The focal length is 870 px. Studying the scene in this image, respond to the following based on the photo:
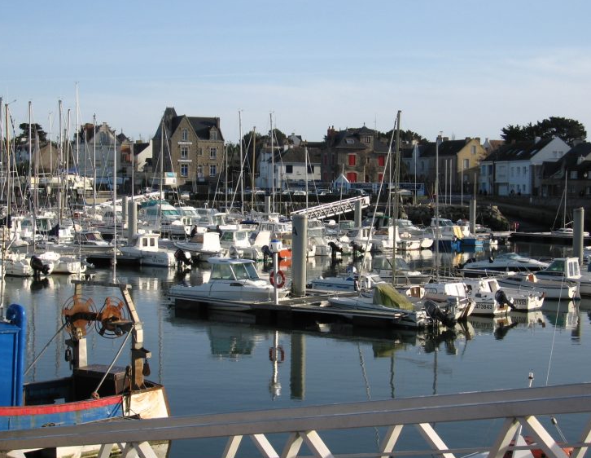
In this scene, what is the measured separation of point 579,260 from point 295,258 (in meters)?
21.0

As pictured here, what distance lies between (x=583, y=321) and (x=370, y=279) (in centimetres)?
917

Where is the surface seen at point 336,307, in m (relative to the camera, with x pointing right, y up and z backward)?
(1.61, -3.08, -34.08)

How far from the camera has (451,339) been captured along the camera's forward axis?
31.7m

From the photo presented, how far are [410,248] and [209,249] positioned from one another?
2111cm

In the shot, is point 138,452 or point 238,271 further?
point 238,271

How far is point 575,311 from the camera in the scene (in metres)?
39.3

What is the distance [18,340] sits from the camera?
15102 millimetres

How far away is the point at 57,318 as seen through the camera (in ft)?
114

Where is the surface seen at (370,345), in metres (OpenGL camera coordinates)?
(2.60, -4.03, -29.97)

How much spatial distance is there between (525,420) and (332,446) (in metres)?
12.2

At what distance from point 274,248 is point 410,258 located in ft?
112

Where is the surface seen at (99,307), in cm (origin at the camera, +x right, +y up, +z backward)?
(-848, -340, -3764)

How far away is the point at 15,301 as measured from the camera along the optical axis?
3923cm

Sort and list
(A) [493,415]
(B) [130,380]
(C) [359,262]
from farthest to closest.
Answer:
(C) [359,262]
(B) [130,380]
(A) [493,415]

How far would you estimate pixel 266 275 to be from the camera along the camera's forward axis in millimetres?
52143

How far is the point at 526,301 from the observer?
3825cm

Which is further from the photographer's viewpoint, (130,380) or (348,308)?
(348,308)

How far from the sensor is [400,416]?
658cm

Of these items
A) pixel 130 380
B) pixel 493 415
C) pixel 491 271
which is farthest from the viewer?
pixel 491 271

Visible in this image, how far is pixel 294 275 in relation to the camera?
121 ft

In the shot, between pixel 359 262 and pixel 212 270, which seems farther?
pixel 359 262

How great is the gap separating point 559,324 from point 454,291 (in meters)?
4.43
